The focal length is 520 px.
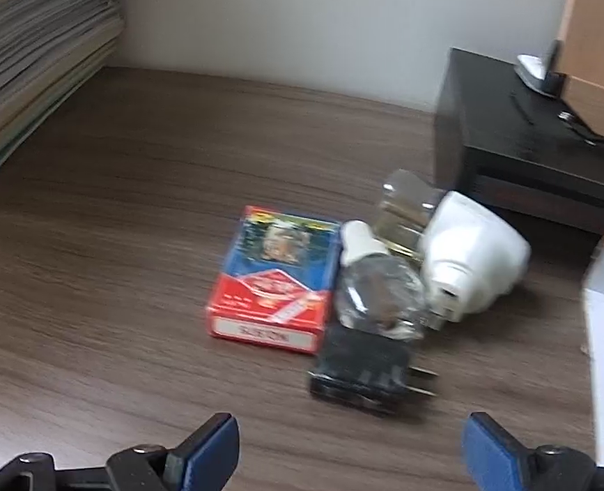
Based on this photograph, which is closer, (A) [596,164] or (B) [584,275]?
(A) [596,164]

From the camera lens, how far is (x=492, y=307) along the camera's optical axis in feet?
0.969

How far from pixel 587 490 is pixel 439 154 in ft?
1.115

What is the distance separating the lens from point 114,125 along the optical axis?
1.377 feet

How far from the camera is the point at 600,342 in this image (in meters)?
0.276

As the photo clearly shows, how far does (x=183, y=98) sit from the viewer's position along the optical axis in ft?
1.514

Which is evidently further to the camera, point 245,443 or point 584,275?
point 584,275

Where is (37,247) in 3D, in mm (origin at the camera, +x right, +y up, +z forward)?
(-169, 2, 301)

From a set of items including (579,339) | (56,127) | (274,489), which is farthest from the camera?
(56,127)

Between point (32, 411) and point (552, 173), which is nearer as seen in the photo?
point (32, 411)

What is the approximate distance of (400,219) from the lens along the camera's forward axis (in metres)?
0.298

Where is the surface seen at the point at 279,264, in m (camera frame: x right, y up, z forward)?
(-0.012, -0.010, 0.280)

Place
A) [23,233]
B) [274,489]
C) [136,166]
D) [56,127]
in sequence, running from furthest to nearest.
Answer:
[56,127] → [136,166] → [23,233] → [274,489]

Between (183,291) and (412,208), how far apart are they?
0.450ft

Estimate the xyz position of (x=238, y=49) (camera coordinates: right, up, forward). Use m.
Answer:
(-0.066, 0.198, 0.498)

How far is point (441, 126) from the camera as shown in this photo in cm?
41.1

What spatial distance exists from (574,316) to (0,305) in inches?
13.76

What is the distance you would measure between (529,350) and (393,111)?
0.285 meters

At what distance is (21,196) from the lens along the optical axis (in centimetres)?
33.9

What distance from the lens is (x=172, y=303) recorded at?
27.7 centimetres

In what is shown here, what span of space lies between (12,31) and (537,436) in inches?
17.37

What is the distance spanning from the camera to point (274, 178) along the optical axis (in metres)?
0.374

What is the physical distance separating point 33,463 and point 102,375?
6.28 inches
